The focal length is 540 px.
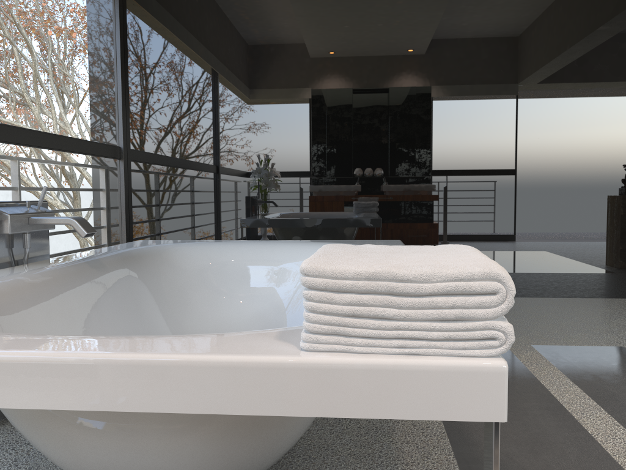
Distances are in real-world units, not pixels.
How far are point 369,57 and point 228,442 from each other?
10.5 feet

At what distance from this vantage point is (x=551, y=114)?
3.69m

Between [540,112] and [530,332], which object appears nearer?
[530,332]

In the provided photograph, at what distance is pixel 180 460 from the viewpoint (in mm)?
1062

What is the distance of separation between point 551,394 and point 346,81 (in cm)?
253

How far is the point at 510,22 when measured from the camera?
12.0 feet

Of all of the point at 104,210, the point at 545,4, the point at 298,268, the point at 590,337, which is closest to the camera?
the point at 298,268

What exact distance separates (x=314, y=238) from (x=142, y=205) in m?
1.29

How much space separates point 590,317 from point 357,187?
1.68 metres

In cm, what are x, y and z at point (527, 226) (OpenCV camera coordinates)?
(148, -2, 375)

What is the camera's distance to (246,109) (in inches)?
152

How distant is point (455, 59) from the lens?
3722 mm

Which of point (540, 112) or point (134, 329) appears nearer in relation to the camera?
point (134, 329)

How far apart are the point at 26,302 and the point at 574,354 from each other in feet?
7.30

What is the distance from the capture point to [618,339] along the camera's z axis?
8.81 feet

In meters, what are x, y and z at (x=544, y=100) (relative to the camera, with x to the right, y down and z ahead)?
(1.57, -0.88, 3.69)

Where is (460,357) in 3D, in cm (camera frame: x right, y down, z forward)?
(20, 18, 75)

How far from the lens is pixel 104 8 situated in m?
7.47

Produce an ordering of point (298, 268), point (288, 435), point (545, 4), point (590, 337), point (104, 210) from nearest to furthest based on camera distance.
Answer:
point (288, 435)
point (298, 268)
point (590, 337)
point (545, 4)
point (104, 210)

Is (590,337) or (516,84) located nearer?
(590,337)

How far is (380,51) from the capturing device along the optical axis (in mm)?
3758

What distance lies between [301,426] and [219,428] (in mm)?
244

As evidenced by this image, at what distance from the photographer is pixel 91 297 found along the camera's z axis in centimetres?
185
